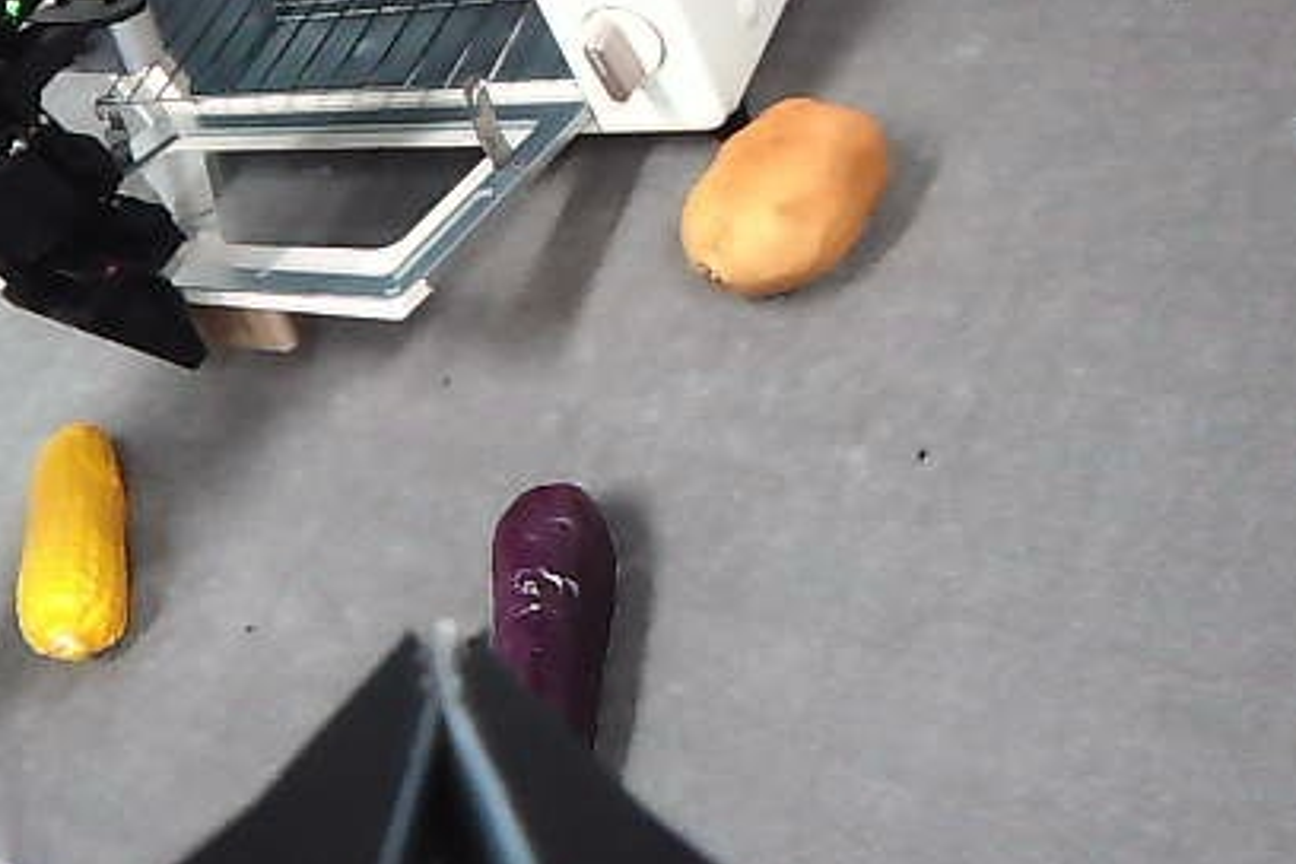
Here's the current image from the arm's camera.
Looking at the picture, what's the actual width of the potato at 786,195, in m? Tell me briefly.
Somewhere near 0.062 m.
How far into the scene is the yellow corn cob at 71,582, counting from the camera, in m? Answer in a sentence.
I'd say 0.608 m.
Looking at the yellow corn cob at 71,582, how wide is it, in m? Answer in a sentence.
My estimate is 0.044 m.
